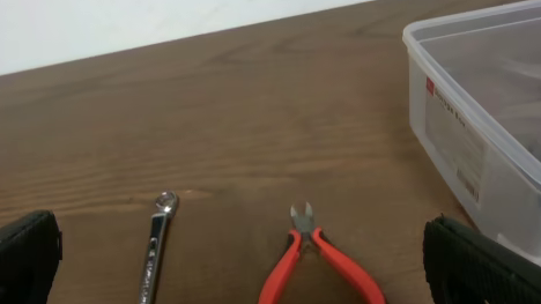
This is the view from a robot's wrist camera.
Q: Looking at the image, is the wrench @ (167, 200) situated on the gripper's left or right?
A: Looks like left.
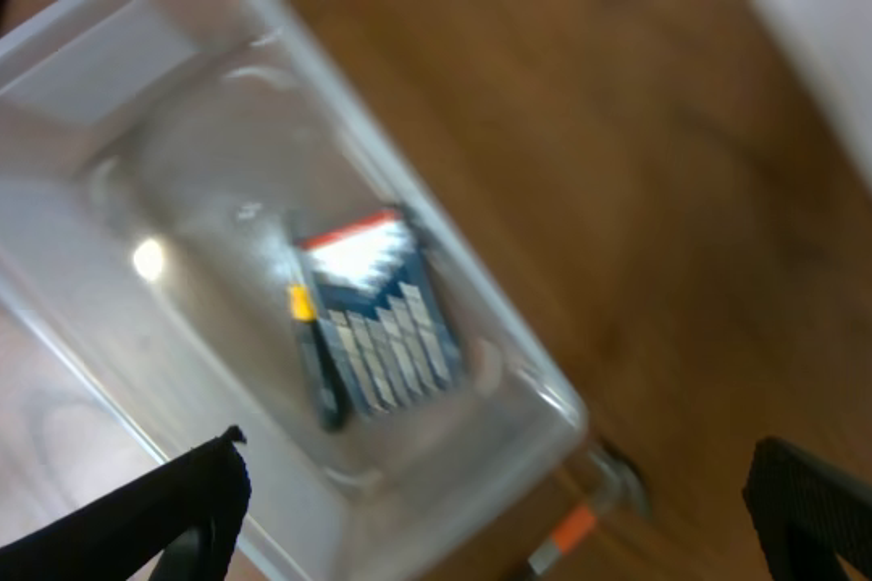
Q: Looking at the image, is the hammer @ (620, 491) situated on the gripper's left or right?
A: Looks like right.
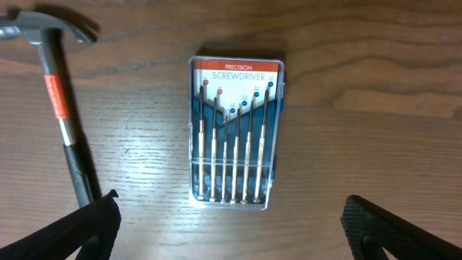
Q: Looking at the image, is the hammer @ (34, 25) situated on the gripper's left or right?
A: Looks like left.
